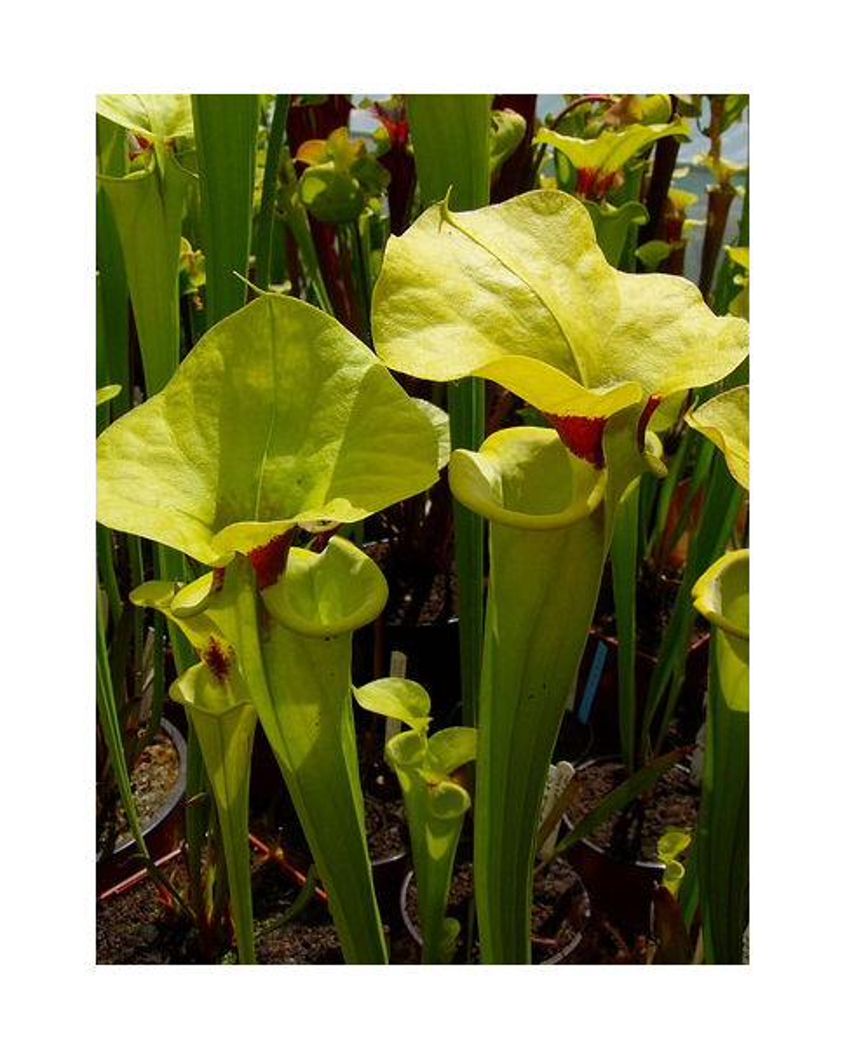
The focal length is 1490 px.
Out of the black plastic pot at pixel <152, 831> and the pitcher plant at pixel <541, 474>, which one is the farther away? The black plastic pot
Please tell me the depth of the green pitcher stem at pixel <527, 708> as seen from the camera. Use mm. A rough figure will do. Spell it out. Four hundred eighty-two millimetres
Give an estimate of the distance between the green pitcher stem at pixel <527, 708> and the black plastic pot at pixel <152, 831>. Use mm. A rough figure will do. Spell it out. Three hundred seventy-three millimetres
